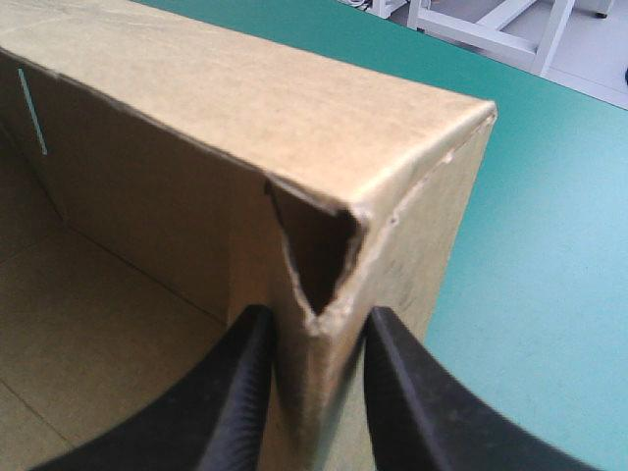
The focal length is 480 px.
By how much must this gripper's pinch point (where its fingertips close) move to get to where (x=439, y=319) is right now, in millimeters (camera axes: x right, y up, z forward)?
(81, -38, 196)

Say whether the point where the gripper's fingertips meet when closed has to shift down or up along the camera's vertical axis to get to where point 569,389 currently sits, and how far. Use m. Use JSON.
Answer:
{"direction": "down", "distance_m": 0.071}

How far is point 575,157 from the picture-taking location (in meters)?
0.445

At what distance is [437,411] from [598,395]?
0.266 m

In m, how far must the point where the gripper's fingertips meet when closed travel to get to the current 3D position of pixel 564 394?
0.229

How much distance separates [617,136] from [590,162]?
59 millimetres

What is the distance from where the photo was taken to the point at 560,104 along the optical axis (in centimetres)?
50.7

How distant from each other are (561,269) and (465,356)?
11.0 cm

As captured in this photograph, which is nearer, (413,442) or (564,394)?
(413,442)

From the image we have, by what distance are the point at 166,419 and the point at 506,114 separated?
49.0cm

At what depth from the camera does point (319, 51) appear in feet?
1.912

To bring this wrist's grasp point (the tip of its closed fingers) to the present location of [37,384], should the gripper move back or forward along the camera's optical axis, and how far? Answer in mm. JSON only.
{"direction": "forward", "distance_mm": 104}

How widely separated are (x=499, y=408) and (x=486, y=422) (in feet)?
0.768

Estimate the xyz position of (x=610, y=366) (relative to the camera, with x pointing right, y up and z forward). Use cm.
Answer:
(18.1, -9.4, 29.7)

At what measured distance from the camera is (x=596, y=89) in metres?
1.819

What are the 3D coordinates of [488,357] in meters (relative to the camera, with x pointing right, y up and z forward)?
(0.108, -0.089, 0.300)

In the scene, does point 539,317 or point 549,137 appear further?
point 549,137

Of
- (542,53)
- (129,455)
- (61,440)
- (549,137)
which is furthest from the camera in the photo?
(542,53)

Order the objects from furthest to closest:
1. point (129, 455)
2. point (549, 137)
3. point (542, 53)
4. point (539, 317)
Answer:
point (542, 53), point (549, 137), point (539, 317), point (129, 455)

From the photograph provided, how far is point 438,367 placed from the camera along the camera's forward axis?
0.090m

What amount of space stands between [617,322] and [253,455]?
307 millimetres

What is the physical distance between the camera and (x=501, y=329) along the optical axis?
314 millimetres

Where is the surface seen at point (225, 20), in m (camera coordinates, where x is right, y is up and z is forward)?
(-0.114, 0.249, 0.631)

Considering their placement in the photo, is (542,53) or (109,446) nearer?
(109,446)

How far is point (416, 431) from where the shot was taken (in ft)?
0.232

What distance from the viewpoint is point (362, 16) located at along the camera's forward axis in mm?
654

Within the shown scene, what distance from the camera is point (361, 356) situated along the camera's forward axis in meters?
0.120
